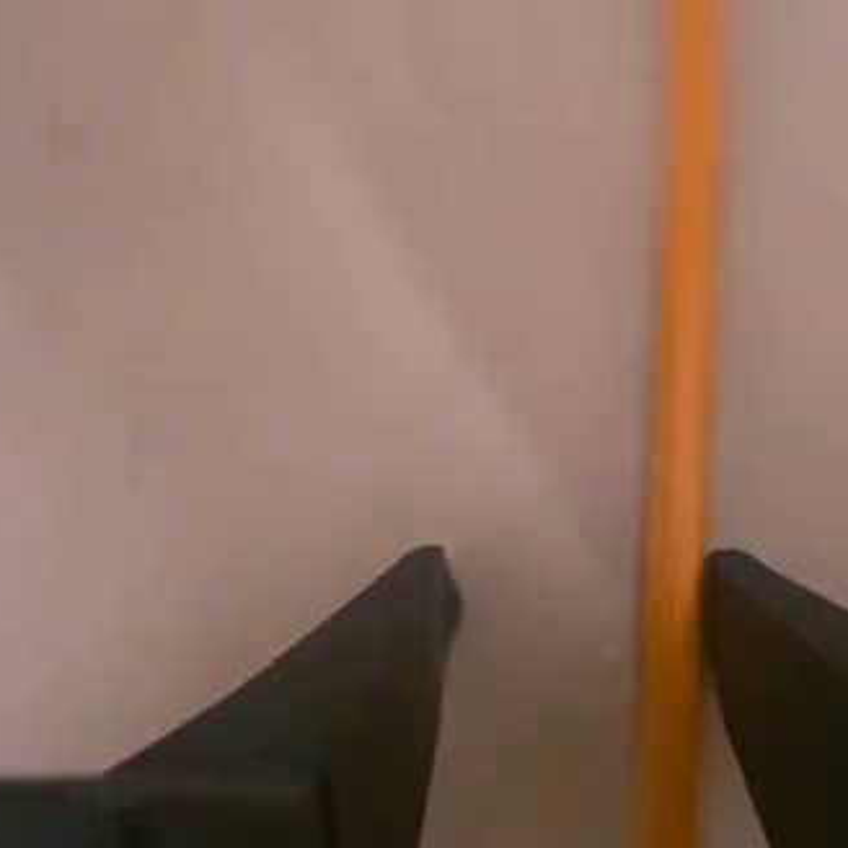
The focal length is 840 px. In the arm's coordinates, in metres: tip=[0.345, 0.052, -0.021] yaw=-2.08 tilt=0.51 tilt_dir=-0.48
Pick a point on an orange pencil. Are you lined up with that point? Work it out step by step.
Orange pencil: pixel (676, 541)
Spot straight below the gripper: (580, 606)
Offset right in the image ≈ 0.011 m
Offset up in the image ≈ 0.009 m
Image right, in the arm's axes = (cos(yaw), sin(yaw)) = (cos(-2.08), sin(-2.08)) = (-0.487, -0.873)
Image up, in the arm's axes = (-sin(yaw), cos(yaw)) = (0.873, -0.487)
Move = offset right * image right + offset up * image up = 0.011 * (-0.487, -0.873) + 0.009 * (0.873, -0.487) = (0.002, -0.014) m
Target = tip + move = (0.345, 0.052) + (0.002, -0.014) = (0.347, 0.038) m
Length of the move = sqrt(0.002^2 + (-0.014)^2) = 0.014 m
Lined up (within 0.02 m)? 0.014 < 0.02, so yes
